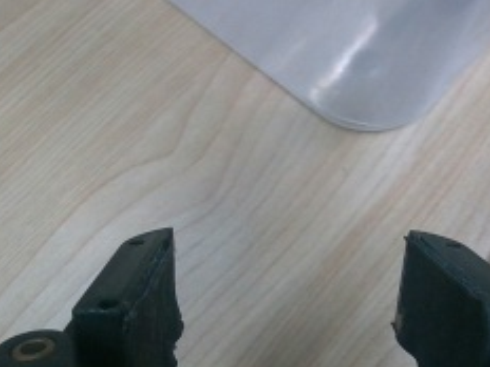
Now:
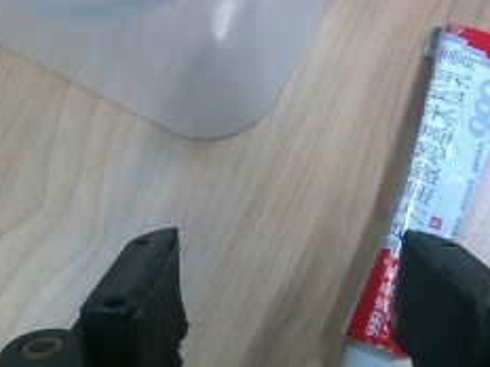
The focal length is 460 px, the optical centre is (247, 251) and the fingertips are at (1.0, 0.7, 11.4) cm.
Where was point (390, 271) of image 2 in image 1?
out of view
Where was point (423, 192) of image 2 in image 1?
out of view
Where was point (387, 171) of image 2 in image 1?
out of view
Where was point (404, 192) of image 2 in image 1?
out of view
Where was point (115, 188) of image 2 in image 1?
[249, 153]
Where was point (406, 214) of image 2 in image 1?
out of view
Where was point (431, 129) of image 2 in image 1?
out of view
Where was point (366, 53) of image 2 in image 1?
out of view
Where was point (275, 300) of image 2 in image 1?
[386, 297]
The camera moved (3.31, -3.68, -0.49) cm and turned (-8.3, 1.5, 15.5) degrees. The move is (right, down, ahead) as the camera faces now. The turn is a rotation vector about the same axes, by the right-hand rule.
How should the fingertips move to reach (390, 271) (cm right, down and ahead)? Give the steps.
Same point in image 1: out of view, so can't triangulate
Estimated depth ~ 13.9 cm
Right of the camera = (x - centre x) * depth / focal length = (390 - 247) * 13.9 / 460 = 4.3 cm
Down from the camera = (y - centre y) * depth / focal length = (271 - 251) * 13.9 / 460 = 0.6 cm
From the fingertips = (right, down, depth) - fingertips = (4.3, 0.6, 13.9) - (1.0, 0.7, 11.4) = (3.3, -0.1, 2.5) cm
Between the fingers? no
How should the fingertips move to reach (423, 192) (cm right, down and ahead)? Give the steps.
Same point in image 1: out of view, so can't triangulate
Estimated depth ~ 14.2 cm
Right of the camera = (x - centre x) * depth / focal length = (423 - 247) * 14.2 / 460 = 5.4 cm
Down from the camera = (y - centre y) * depth / focal length = (192 - 251) * 14.2 / 460 = -1.8 cm
From the fingertips = (right, down, depth) - fingertips = (5.4, -1.8, 14.2) - (1.0, 0.7, 11.4) = (4.4, -2.5, 2.8) cm
Between the fingers? no
